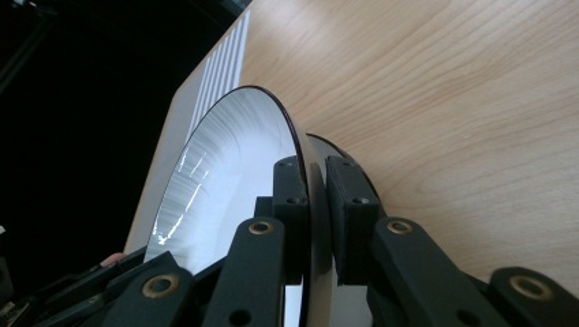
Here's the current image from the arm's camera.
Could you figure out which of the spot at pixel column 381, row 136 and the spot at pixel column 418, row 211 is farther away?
I think the spot at pixel column 381, row 136.

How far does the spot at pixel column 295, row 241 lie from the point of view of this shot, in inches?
I'd say 3.0 in.

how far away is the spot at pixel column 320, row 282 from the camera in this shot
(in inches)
3.1 in from the camera.

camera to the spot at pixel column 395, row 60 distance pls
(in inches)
8.2 in.

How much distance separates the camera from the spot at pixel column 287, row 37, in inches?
It's 14.2 in away.

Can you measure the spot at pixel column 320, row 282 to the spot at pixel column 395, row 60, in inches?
About 7.1 in, straight-line.

